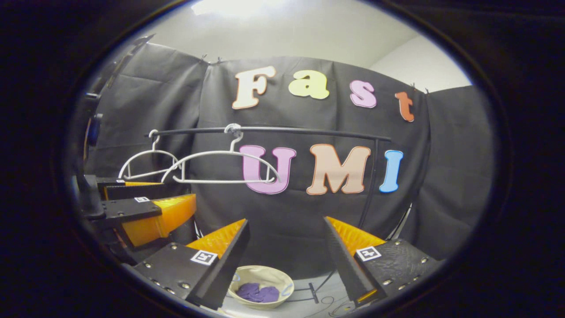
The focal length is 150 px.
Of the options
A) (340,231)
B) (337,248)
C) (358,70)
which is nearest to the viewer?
(337,248)

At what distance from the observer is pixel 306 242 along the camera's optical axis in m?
0.760

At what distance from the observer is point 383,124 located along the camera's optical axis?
2.332 ft

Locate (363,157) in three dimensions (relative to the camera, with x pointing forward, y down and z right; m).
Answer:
(0.713, -0.035, 0.457)

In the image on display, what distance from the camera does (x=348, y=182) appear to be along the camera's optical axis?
73.6 cm

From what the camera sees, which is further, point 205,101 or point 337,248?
point 205,101

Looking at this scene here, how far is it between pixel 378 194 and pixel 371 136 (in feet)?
1.768

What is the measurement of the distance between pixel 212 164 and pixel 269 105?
52.5 cm

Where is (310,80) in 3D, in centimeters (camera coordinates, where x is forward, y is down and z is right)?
(72.9, -58.1, 17.2)

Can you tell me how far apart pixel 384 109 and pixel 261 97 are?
820mm

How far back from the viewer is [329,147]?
2.381ft

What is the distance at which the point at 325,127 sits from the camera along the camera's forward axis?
0.736m

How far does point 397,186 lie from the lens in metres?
0.703

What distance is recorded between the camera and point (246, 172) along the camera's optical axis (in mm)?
778

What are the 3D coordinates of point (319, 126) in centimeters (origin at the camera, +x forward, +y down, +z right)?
(73.9, -22.8, 20.1)

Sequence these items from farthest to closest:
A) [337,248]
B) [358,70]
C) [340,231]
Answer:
[358,70], [340,231], [337,248]

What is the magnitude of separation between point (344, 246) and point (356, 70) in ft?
3.837

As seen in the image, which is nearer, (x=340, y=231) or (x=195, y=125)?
(x=340, y=231)

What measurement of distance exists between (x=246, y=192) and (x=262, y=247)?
454 mm

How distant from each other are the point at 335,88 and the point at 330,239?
909mm

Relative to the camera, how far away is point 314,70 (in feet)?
2.379

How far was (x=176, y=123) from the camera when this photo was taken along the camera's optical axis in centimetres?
62.6
